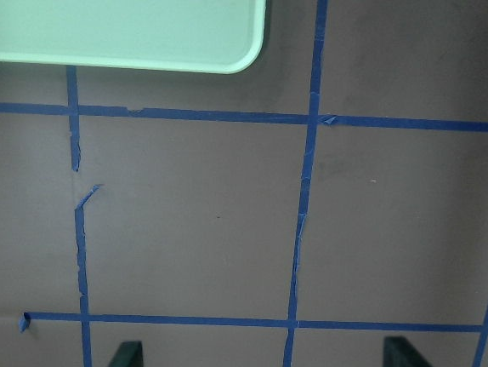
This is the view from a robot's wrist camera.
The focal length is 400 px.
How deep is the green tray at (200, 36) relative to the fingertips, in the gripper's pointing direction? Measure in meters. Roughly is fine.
0.24
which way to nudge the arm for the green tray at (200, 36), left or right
left
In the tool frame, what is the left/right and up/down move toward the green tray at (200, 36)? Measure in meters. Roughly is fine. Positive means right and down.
[-0.04, -0.20]
